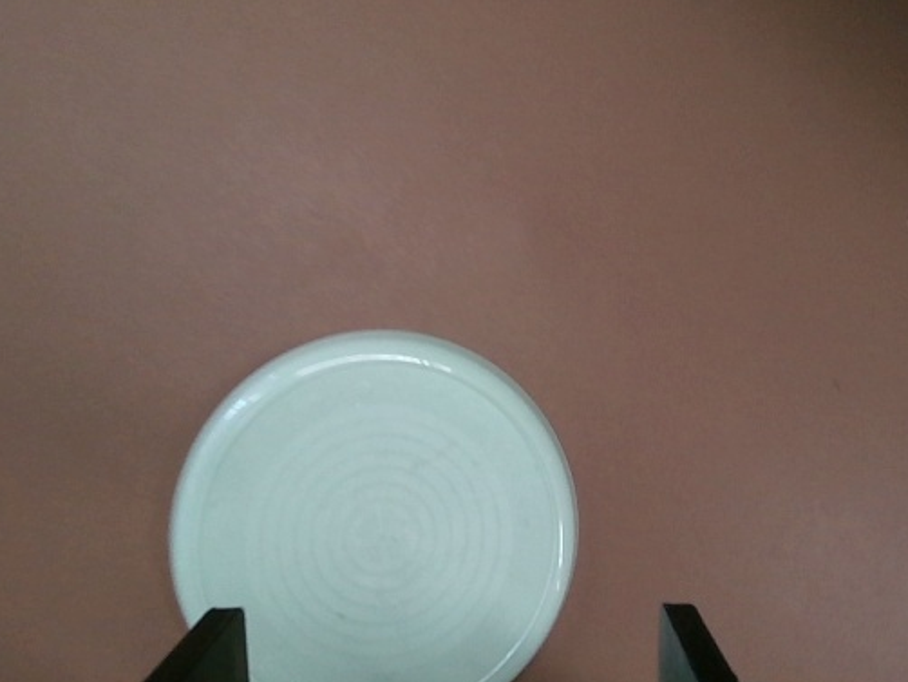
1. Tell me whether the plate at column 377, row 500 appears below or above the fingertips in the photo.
Above.
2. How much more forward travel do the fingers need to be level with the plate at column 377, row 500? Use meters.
0.137 m.
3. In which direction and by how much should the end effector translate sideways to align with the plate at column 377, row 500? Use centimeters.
Left 4.2 cm.
